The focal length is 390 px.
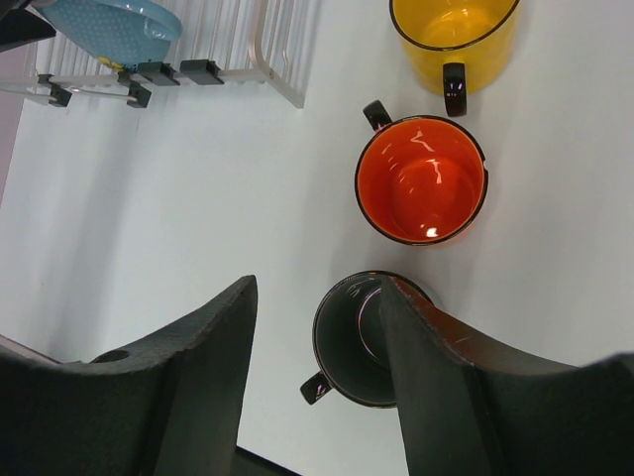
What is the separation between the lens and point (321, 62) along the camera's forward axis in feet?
1.28

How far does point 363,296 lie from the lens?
314 millimetres

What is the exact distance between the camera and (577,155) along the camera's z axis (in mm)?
292

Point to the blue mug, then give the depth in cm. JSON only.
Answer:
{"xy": [109, 25], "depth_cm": 38.2}

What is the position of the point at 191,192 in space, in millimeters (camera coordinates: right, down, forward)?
(-147, -54, 438)

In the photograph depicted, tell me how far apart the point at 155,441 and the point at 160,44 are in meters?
0.47

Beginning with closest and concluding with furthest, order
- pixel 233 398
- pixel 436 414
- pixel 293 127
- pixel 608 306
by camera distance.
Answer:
pixel 436 414 → pixel 233 398 → pixel 608 306 → pixel 293 127

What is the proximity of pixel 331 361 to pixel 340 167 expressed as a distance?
0.18 m

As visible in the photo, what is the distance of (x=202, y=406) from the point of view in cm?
8.3

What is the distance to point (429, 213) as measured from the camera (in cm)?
32.1

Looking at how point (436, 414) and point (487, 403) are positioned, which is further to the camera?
point (436, 414)

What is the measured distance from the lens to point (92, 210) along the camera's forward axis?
497 millimetres

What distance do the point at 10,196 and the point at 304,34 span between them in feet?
1.65

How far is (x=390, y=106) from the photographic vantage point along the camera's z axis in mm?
356

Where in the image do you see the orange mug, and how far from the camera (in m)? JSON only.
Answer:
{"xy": [420, 178], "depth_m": 0.323}

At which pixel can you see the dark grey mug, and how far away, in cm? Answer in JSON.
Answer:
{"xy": [362, 341], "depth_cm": 32.4}

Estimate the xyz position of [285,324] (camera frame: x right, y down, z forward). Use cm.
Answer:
(-3.4, 8.1, 37.4)

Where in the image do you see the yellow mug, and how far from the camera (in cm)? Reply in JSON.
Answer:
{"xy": [454, 30], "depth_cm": 32.8}

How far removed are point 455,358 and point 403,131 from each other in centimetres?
21.9

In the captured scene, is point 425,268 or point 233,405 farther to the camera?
point 425,268

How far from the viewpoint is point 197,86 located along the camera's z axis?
1.479 feet
